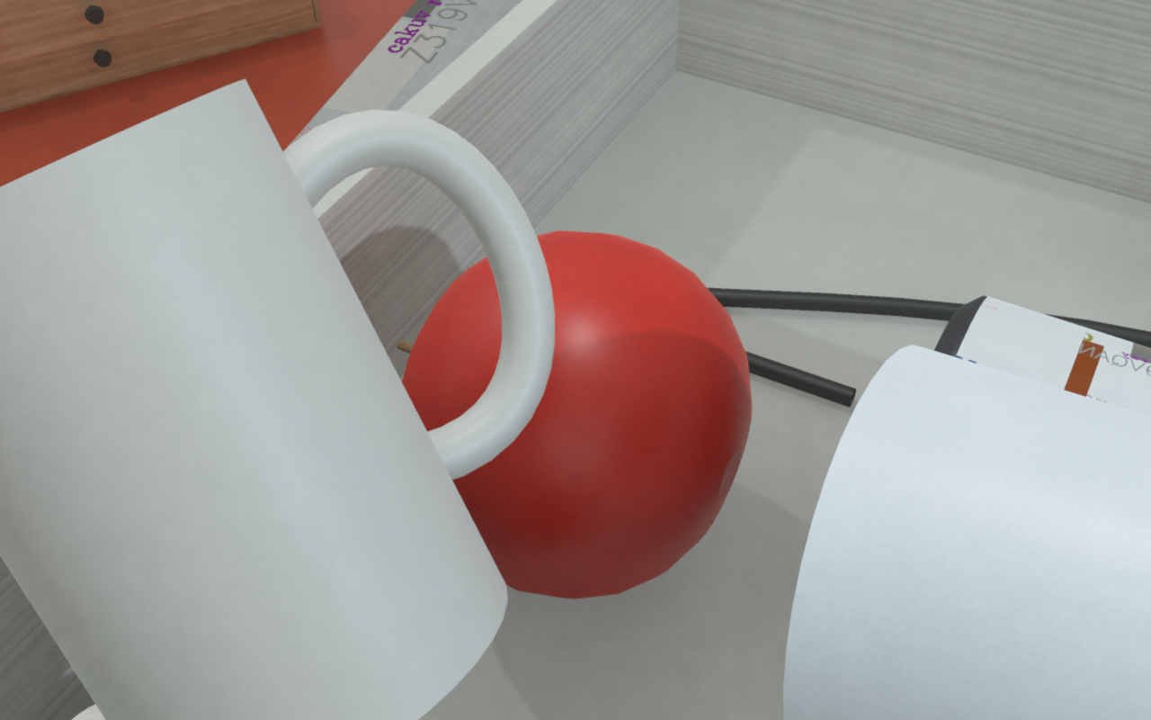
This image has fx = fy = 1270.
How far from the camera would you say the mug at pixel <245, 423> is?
Approximately 18.2 cm
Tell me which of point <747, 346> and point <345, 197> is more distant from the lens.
Point <747, 346>
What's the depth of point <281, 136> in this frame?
Approximately 198.4 cm
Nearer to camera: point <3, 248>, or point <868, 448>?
Point <3, 248>
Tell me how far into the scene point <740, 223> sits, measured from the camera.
Approximately 41.1 cm
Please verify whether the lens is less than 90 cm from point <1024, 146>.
Yes
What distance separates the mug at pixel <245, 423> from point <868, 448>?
Approximately 9.3 cm
